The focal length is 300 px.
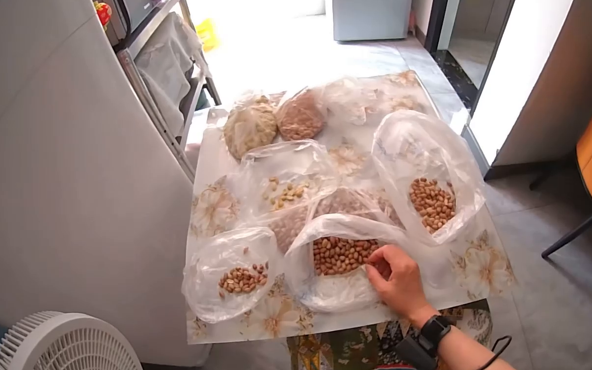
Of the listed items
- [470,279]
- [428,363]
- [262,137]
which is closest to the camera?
[428,363]

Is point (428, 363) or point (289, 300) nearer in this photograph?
point (428, 363)

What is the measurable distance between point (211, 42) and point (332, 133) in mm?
1940

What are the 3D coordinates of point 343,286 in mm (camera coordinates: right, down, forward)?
(75, 166, 472)

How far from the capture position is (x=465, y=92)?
1.527 metres

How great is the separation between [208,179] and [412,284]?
0.481m

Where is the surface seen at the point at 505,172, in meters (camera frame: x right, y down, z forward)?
(0.894, -0.082, 1.081)

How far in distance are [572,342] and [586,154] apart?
758 millimetres

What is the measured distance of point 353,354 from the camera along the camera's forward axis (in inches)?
19.20

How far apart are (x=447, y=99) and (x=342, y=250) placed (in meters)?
1.410

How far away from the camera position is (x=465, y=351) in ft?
1.063

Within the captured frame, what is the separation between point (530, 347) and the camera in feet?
2.373

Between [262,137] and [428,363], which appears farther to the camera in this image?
[262,137]

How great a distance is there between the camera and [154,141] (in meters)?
0.623

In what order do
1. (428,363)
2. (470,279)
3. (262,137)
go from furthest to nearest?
(262,137) → (470,279) → (428,363)

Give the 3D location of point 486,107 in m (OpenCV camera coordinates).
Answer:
(0.768, -0.353, 1.045)

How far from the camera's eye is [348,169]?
61.4 centimetres

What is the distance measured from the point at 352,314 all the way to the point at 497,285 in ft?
0.889

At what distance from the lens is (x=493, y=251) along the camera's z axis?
1.519 ft

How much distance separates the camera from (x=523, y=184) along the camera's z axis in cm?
110.2

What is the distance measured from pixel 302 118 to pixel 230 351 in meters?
0.806

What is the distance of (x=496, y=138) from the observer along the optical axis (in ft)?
3.344
